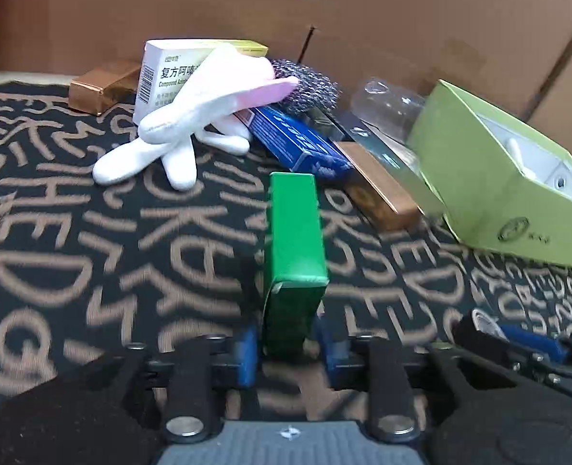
[request] The green box located at (294, 246) and pixel (98, 165): which one is nearer to the camera?
[reply] The green box located at (294, 246)
[request] Is the white glove located at (179, 121) more than 40 centimeters from where the picture was taken?
[reply] No
[request] what is distance of the white medicine box located at (165, 78) to the camera
Answer in cm. No need to be exact.
[reply] 22 centimeters
[request] So how far away from us is the patterned counter located at (54, 256) in this picture (cm)? No need to be exact.
[reply] 15 centimeters
[request] How far is pixel (68, 333) from where the picture was taken (cm)? No need to be exact.
[reply] 13 centimeters
